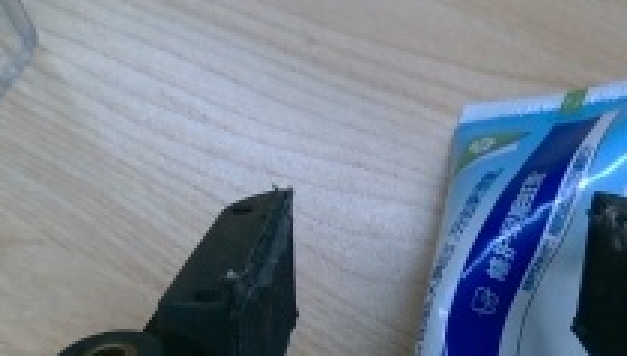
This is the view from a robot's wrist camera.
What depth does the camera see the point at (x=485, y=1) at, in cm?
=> 17.1
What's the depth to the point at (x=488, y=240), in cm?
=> 11.1
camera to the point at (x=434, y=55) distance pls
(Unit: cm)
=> 16.4
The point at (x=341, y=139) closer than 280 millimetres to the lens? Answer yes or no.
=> Yes
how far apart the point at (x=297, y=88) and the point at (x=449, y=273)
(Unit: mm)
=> 69
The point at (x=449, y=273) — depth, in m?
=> 0.110
